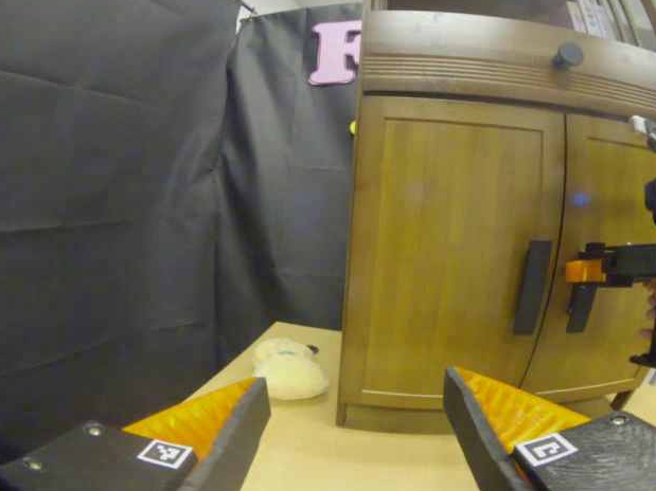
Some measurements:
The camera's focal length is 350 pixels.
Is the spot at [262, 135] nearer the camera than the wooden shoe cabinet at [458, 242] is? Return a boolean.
False
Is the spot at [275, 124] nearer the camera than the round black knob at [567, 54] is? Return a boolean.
False
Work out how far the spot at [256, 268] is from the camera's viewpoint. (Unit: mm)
The camera is 1294 mm from the spot at [256, 268].
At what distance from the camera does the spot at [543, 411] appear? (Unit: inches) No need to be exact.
Its depth is about 4 in.
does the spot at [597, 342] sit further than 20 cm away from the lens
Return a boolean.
True
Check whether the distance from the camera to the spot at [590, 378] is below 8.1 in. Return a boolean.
False
